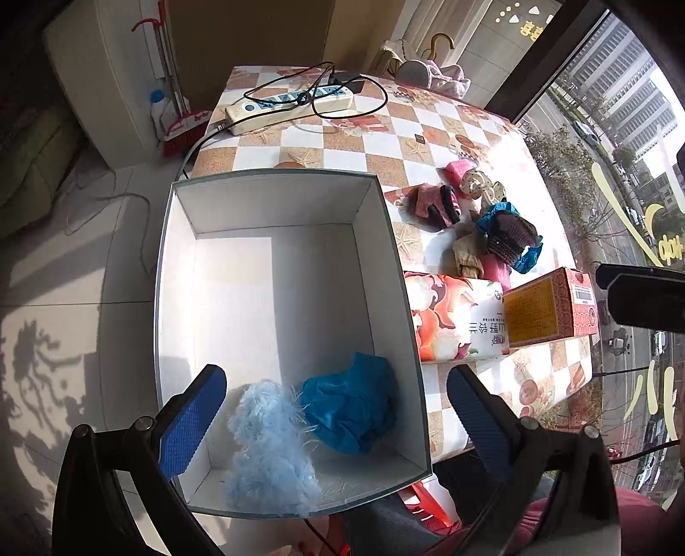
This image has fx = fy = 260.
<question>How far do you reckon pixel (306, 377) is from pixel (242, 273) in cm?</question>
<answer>13.4 centimeters</answer>
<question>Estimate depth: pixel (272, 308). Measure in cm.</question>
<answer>27.9 centimeters</answer>
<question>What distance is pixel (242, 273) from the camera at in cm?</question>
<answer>28.3 centimeters</answer>
